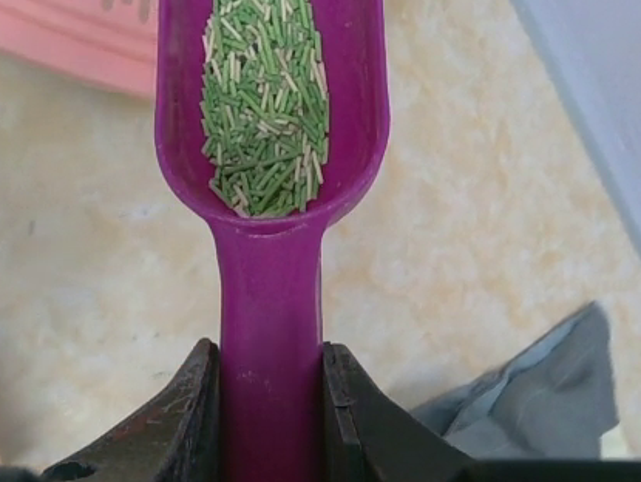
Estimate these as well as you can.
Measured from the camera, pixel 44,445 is 29.3 cm away.
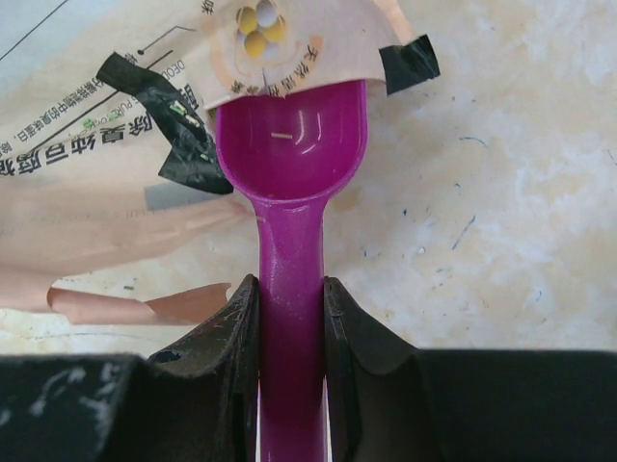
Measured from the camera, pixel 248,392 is 8.8 cm away.
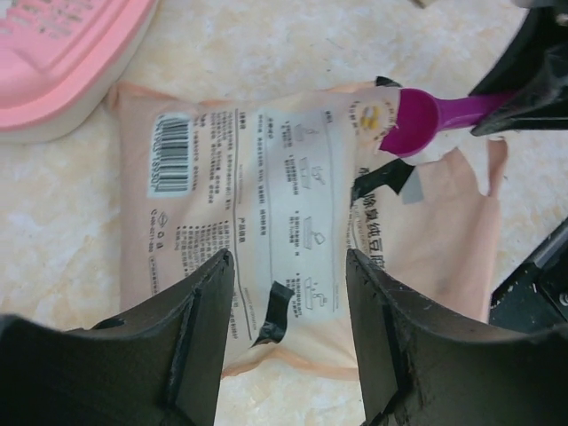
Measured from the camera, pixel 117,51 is 26.0 cm away.
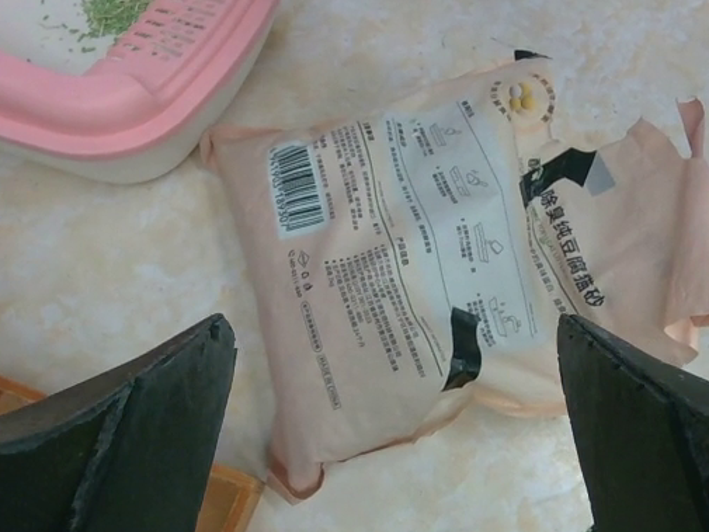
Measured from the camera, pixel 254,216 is 34.7 cm away.
